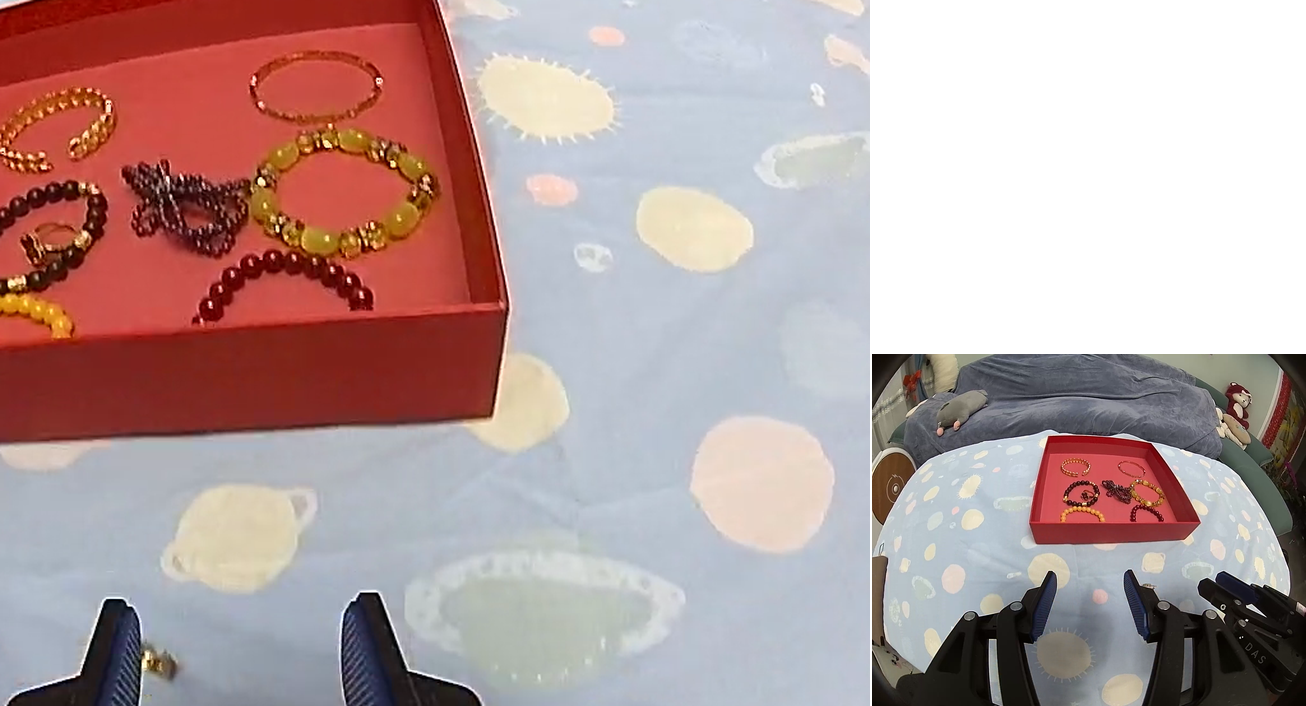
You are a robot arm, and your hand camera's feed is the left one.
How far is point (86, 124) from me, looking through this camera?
0.336 metres

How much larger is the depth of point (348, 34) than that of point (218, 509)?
0.154 metres

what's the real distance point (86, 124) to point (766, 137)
0.309 metres

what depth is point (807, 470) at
0.221 metres

